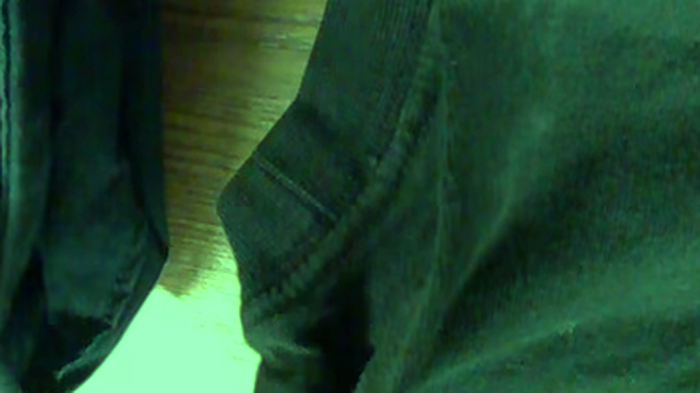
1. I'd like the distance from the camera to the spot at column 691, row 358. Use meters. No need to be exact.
~0.10 m
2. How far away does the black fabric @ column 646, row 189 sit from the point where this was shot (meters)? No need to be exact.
~0.10 m
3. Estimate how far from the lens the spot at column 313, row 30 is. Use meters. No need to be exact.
~0.11 m
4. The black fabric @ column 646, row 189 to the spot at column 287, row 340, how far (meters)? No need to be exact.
~0.07 m
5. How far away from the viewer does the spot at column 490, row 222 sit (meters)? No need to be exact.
~0.10 m
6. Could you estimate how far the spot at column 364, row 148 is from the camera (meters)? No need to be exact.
~0.11 m
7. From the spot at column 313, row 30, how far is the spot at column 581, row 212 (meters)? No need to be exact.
~0.06 m
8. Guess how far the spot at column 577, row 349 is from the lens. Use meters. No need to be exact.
~0.10 m
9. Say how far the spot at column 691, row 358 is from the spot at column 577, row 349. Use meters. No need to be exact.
~0.02 m
